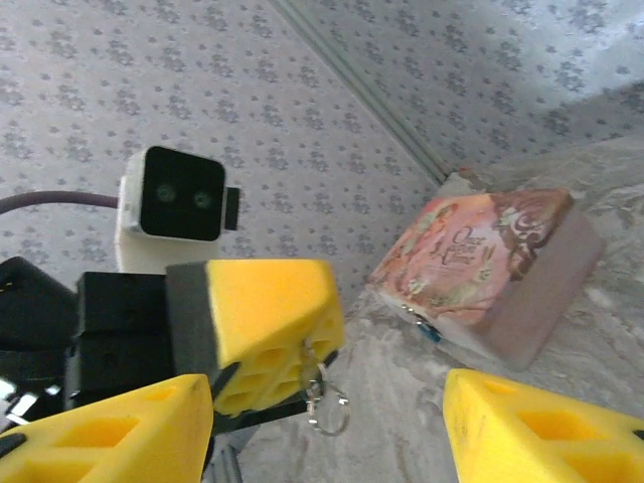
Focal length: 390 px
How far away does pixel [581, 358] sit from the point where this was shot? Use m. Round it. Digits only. 0.36
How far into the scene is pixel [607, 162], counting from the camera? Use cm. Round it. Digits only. 50
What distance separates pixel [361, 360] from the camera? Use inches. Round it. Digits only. 24
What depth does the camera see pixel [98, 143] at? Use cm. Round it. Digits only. 67
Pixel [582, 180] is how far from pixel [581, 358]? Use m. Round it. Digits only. 0.27
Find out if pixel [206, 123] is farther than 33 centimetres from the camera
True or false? true
